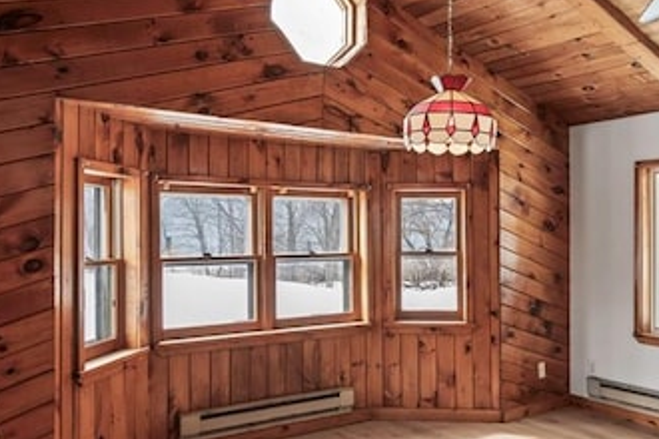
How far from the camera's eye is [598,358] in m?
5.18

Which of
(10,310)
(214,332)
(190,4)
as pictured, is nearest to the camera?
(10,310)

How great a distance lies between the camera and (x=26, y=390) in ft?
10.4

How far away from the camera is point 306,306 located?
4919mm

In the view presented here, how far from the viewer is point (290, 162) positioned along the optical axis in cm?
475

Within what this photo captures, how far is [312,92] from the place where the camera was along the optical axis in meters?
4.26

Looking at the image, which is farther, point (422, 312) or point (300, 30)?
point (422, 312)

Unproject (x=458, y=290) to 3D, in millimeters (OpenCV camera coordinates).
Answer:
(1017, 558, 5135)

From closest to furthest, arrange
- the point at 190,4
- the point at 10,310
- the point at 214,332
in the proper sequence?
the point at 10,310
the point at 190,4
the point at 214,332

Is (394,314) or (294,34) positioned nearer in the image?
(294,34)

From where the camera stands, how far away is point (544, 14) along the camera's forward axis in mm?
4160

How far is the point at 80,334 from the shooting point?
346cm

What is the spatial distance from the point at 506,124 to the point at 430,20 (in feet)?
3.30

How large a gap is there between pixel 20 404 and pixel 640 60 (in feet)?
13.0

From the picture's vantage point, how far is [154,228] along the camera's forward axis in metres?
4.18

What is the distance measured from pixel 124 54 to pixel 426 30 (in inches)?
86.1

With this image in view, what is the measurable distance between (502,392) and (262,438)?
1.84 m

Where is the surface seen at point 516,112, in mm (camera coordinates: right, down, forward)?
(1465, -831, 5132)

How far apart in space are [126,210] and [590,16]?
2.95 meters

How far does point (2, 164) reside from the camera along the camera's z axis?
3169 millimetres

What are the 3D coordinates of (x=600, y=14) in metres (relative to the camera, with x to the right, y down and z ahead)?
(1.55, -1.17, 3.75)

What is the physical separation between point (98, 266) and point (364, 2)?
2.34 metres
